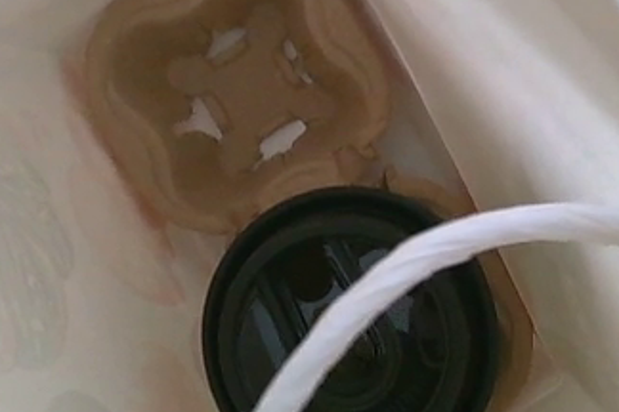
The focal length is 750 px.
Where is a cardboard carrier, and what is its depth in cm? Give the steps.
Location: (230, 90)
Opposite edges: (115, 158), (362, 23)
Apparent span = √((362 − 115)² + (158 − 23)²) = 281 px
True span ≈ 10.8 cm
Depth = focal length × true span / apparent span = 750 × 10.8 / 281 = 28.8 cm
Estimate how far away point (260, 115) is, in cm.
31.4
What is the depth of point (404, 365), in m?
0.22
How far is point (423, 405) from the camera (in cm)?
21.6
